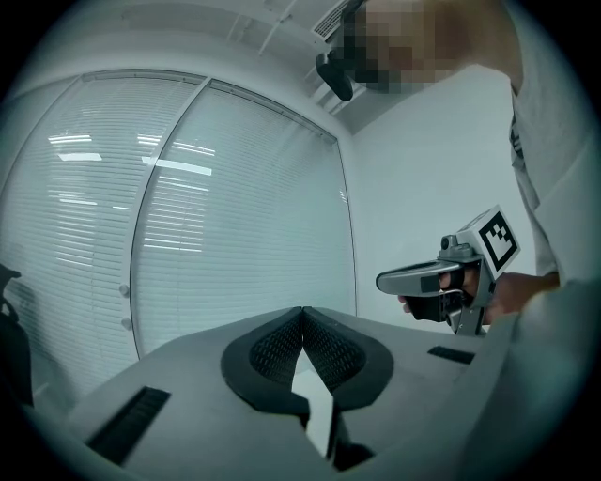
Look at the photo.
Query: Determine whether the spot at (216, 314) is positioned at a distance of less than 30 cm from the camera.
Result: no
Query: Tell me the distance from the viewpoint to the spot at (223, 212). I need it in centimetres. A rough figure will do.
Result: Estimated at 54 cm.
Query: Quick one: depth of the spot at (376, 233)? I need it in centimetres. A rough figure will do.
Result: The depth is 100 cm.
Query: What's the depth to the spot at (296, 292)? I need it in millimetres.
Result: The camera is 659 mm from the spot at (296, 292).
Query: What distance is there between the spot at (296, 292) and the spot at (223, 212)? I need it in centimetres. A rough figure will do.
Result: That's roughly 49 cm.
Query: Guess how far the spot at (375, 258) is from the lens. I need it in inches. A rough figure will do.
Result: 38 in.
